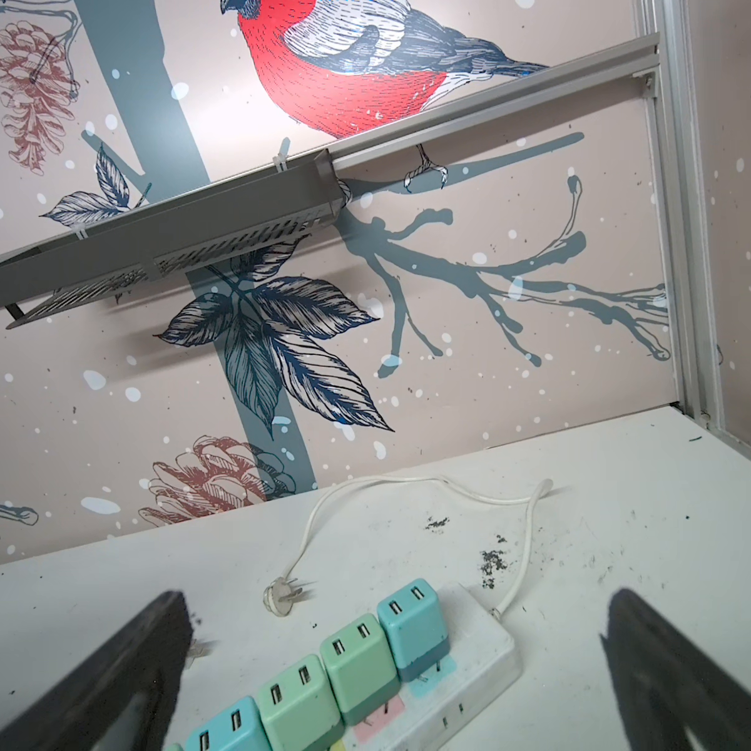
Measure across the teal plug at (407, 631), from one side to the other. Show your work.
Real size ≈ 4.1 cm
Opposite edges: (388, 639), (444, 619)
Size in pixels = √((444 − 388)² + (639 − 619)²) = 59 px
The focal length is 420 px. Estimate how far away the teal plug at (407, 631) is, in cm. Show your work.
Depth = focal length × real size ÷ size in pixels = 420 × 4.1 ÷ 59 = 29.2 cm
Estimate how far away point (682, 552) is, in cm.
35.8
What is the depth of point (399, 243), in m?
0.585
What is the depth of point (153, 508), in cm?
69.8
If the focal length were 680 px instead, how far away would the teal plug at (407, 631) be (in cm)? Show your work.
Depth = focal length × real size ÷ size in pixels = 680 × 4.1 ÷ 59 = 47.3 cm
